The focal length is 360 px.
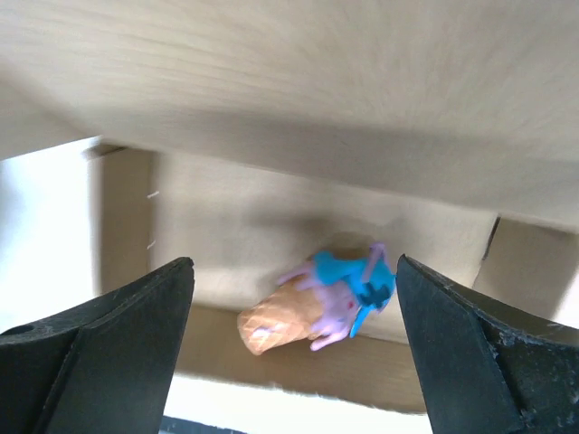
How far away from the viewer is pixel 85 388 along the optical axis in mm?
73

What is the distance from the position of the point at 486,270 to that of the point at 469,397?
0.372 ft

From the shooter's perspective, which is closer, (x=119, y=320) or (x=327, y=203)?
(x=119, y=320)

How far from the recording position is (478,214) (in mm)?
177

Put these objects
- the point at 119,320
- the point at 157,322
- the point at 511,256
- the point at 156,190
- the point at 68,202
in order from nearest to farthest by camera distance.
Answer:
the point at 119,320, the point at 157,322, the point at 511,256, the point at 156,190, the point at 68,202

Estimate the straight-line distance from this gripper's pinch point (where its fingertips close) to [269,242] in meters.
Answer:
0.067

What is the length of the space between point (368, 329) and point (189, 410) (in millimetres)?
165

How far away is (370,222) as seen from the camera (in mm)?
193

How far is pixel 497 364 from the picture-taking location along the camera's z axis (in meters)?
0.074

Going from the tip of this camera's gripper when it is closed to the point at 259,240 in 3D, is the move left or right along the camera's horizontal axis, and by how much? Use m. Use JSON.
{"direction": "left", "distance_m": 0.021}

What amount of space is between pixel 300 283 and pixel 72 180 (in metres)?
0.176

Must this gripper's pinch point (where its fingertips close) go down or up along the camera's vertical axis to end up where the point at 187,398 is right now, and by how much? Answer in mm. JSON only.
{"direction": "down", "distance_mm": 118}

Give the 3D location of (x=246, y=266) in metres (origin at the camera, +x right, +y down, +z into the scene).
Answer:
(-0.032, 0.027, 0.224)

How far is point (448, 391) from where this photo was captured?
0.098 m

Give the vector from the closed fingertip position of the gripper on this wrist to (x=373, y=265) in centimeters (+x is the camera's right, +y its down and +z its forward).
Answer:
(4.3, 0.5, 4.3)

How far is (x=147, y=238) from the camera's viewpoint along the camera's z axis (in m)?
0.226

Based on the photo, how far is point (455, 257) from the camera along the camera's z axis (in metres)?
0.186

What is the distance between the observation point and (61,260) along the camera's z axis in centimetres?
26.9

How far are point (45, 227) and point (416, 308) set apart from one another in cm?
27.1

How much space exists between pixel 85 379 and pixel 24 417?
0.042 feet

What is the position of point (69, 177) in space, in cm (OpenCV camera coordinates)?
(-15.8, -3.1, 24.4)

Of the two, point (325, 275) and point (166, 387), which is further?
point (325, 275)

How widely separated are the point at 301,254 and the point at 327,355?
0.064m

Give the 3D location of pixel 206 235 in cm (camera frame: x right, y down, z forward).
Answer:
(-5.7, 0.8, 22.6)

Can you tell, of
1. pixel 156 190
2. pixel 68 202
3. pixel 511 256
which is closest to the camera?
pixel 511 256

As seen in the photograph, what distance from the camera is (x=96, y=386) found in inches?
3.04

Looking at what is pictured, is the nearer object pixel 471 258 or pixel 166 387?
pixel 166 387
